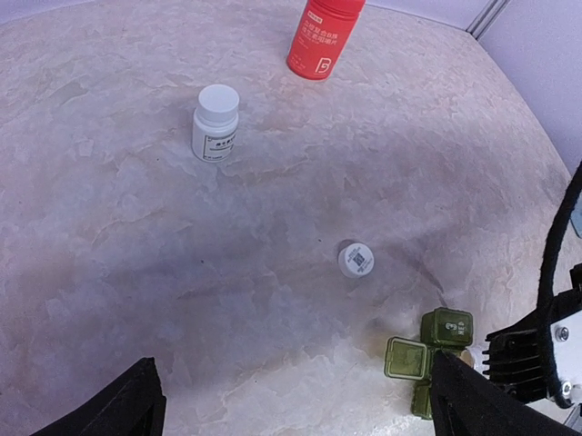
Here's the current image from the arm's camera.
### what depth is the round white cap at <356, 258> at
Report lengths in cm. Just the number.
23.7

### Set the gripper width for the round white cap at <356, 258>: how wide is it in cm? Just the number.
2.7

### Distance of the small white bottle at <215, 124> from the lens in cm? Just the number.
21.2

